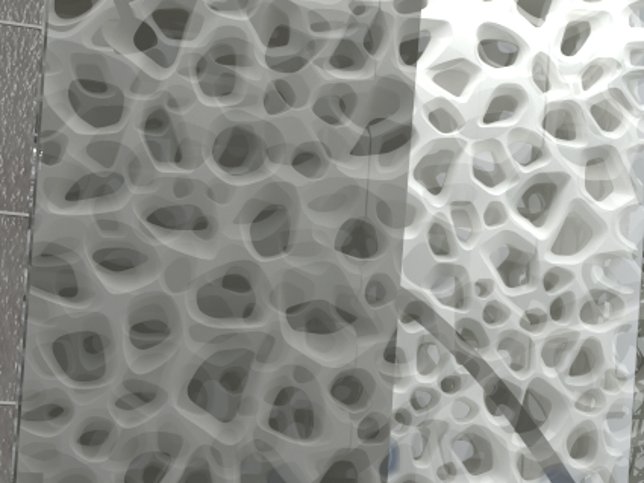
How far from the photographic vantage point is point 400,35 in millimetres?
1053

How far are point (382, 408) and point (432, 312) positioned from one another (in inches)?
3.3

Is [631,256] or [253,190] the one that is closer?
[253,190]

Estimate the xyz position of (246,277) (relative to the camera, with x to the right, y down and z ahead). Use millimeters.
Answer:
(-56, 28, 1010)

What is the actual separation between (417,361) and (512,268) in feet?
0.35

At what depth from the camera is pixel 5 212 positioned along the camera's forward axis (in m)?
0.97

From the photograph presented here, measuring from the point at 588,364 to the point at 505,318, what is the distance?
0.27 ft

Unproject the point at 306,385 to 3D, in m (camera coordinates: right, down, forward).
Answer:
(-0.01, 0.11, 1.01)

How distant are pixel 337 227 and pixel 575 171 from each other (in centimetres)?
20

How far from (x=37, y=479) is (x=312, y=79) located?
358 mm

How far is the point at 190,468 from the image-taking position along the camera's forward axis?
38.9 inches

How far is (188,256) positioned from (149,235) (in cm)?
3

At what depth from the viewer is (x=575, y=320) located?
3.50 ft

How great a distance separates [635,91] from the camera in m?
1.10

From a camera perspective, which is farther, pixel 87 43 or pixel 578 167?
pixel 578 167

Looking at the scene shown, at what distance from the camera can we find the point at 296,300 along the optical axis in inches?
40.1

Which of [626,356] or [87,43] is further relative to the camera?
[626,356]

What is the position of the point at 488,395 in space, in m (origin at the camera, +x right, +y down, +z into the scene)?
(0.13, 0.12, 1.05)

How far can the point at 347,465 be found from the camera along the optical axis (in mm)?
1015

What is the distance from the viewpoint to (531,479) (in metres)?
1.05

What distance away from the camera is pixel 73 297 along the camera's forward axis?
0.98 metres
